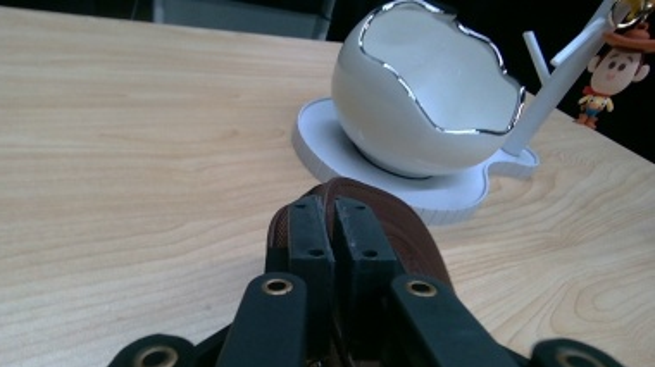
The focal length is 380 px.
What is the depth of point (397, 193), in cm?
26.6
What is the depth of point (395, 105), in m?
0.228
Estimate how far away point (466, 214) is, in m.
0.279
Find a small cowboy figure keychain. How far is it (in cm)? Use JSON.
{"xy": [617, 69], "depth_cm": 27.8}
